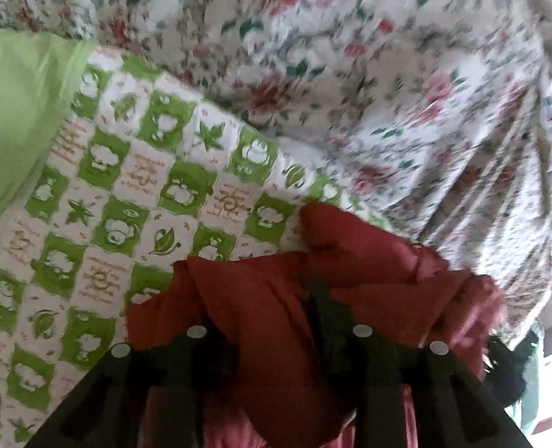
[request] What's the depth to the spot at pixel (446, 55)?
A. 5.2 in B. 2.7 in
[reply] A
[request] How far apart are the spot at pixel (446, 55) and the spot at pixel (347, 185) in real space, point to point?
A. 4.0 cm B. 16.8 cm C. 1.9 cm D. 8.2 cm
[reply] B
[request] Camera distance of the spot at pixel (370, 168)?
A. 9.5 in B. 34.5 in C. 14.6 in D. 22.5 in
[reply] A
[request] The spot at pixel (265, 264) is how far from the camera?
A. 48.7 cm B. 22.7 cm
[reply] B
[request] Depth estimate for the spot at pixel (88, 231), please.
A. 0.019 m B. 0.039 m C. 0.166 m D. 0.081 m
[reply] C
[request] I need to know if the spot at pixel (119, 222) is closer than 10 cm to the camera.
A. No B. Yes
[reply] A
